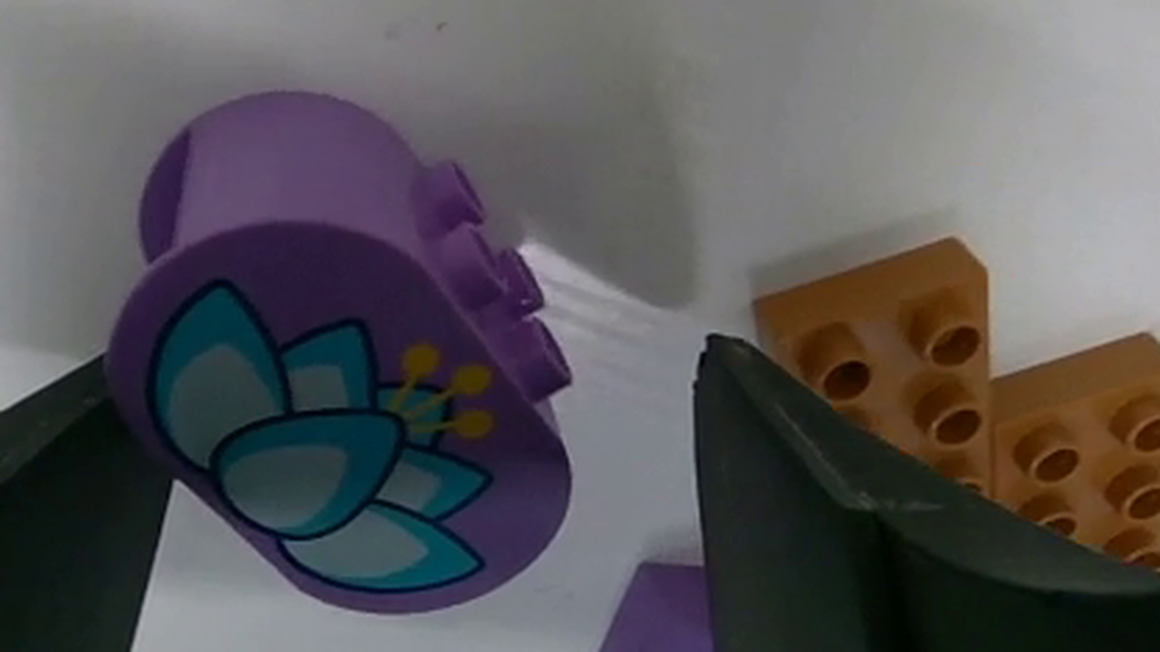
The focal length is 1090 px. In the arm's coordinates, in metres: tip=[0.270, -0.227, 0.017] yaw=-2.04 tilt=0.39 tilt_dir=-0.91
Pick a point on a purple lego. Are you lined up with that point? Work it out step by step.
Purple lego: pixel (339, 370)
Going straight down, the gripper lands at: (410, 364)
Gap right in the picture ≈ -0.011 m
Gap up in the picture ≈ 0.020 m
Picture right, in the arm's axes = (cos(yaw), sin(yaw)) = (cos(-2.04), sin(-2.04)) = (-0.452, -0.892)
Picture up, in the arm's axes = (-sin(yaw), cos(yaw)) = (0.892, -0.452)
Move = gap right · picture right + gap up · picture up = -0.011 · (-0.452, -0.892) + 0.020 · (0.892, -0.452) = (0.023, 0.001) m
Goal = tip + move = (0.270, -0.227) + (0.023, 0.001) = (0.293, -0.226) m
Length of the move = √(0.023² + 0.001²) = 0.023 m
Lined up (within 0.02 m)? 0.023 ≥ 0.02, so no
